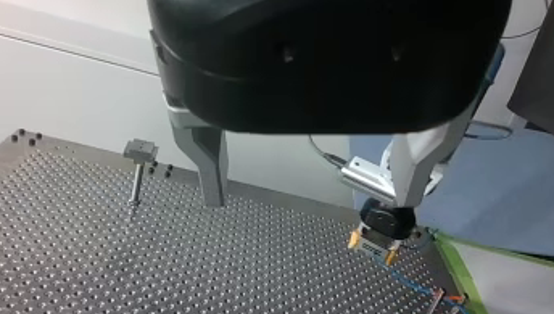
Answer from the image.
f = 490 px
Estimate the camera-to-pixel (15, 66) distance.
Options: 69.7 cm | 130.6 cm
130.6 cm
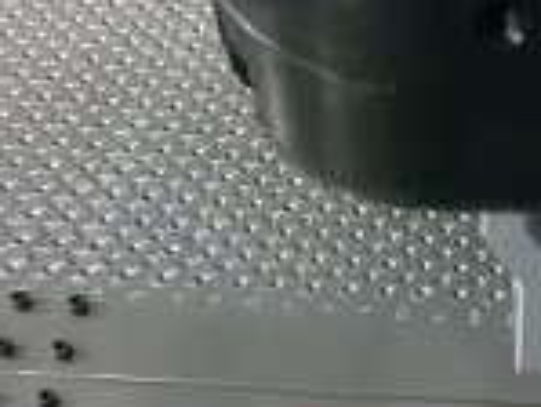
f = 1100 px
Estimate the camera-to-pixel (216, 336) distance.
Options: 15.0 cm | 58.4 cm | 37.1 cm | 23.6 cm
58.4 cm
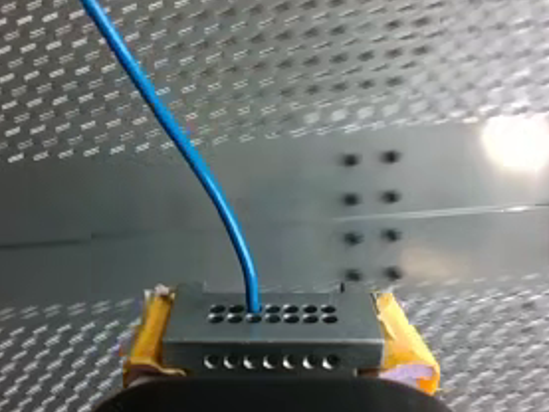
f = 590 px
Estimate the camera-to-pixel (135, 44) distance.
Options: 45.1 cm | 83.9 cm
45.1 cm
